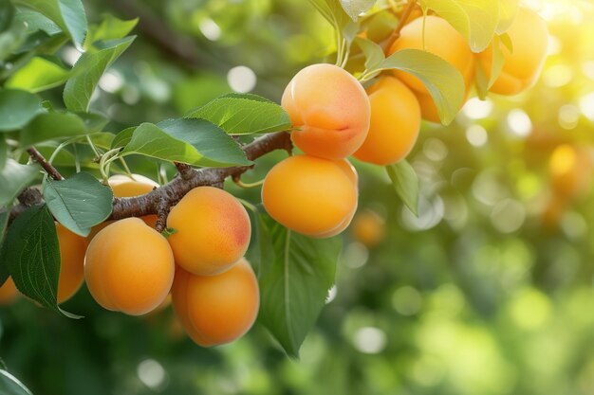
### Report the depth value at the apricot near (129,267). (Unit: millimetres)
560 mm

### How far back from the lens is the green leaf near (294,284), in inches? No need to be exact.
28 in

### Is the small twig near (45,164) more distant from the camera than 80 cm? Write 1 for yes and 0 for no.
0

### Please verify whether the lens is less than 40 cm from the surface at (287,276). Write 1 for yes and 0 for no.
0

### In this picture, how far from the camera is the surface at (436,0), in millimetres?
591 mm

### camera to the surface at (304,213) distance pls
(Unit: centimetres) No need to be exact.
59 cm

